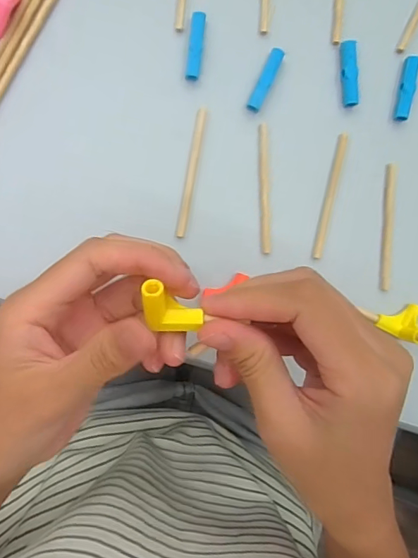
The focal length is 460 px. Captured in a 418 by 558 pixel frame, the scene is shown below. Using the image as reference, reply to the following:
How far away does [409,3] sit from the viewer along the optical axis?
32.7 cm

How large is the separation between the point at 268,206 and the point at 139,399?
0.848 ft

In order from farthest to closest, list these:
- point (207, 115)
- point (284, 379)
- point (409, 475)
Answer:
1. point (409, 475)
2. point (207, 115)
3. point (284, 379)

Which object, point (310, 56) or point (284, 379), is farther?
point (310, 56)

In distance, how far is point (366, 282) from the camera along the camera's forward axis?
0.329m

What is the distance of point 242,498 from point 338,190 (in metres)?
0.242

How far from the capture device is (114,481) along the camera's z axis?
307mm

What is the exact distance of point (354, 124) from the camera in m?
0.323

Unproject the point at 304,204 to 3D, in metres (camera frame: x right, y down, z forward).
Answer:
(0.065, -0.051, 0.322)

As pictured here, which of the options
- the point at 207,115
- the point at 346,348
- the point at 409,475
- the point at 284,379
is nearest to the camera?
the point at 346,348

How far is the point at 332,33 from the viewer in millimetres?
320

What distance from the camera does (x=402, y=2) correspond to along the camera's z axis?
0.326 m

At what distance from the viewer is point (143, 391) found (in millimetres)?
481

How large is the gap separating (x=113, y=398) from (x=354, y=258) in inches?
10.96

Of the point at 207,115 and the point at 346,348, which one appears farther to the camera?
the point at 207,115

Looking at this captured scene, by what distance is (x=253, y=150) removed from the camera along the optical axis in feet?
1.035

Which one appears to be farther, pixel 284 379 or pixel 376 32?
pixel 376 32

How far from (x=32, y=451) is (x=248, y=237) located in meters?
0.187

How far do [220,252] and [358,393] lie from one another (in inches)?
6.28

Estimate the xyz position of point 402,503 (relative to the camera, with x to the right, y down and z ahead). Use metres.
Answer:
(0.473, 0.550, 1.153)

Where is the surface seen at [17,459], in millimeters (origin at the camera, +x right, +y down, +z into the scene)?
(-85, 80, 200)

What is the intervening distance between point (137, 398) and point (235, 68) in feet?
1.058

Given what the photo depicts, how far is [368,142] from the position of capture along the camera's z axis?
32.7cm
